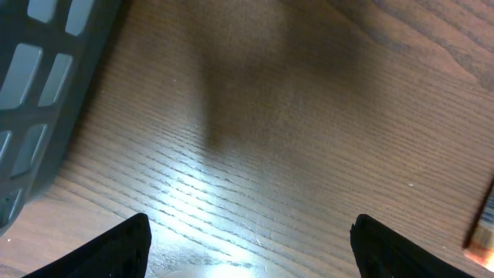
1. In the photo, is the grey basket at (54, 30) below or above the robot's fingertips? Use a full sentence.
The grey basket at (54, 30) appears above the robot's fingertips in the photo.
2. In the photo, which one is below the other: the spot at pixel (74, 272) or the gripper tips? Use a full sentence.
In the photo, the spot at pixel (74, 272) is below the gripper tips.
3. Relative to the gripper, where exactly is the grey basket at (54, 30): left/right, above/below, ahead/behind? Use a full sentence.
3.4 in left, 2.6 in up and 2.0 in forward to get there.
